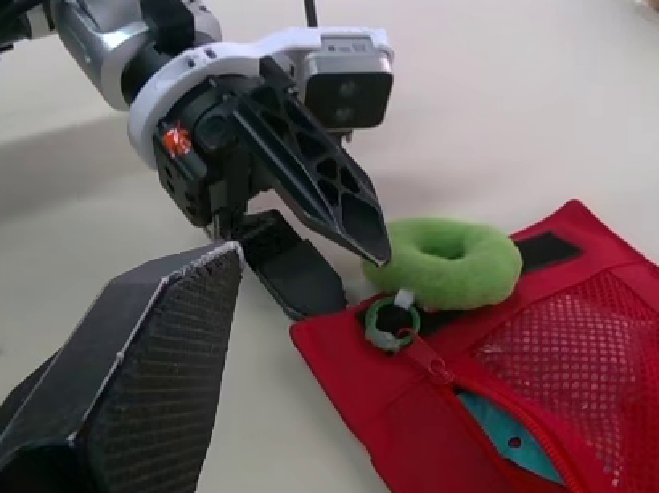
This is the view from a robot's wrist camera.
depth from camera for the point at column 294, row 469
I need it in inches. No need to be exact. Somewhere near 9 inches.
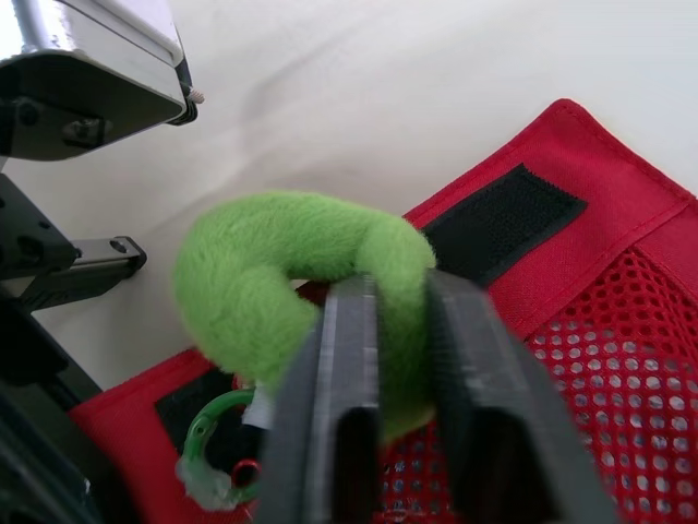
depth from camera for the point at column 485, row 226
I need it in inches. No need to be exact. Somewhere near 5 inches.
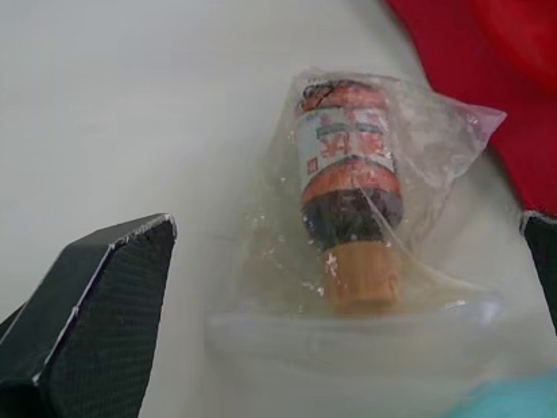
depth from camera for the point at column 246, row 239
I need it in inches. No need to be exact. Somewhere near 5 inches.
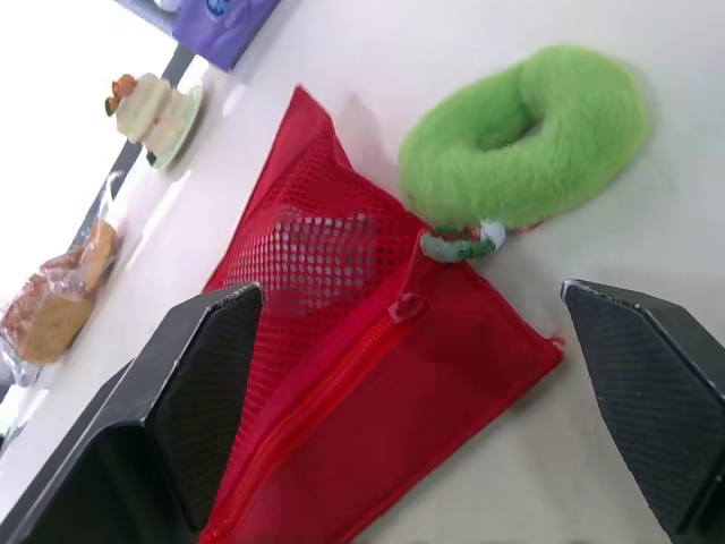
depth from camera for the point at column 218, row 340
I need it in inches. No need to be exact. Somewhere near 3 inches.
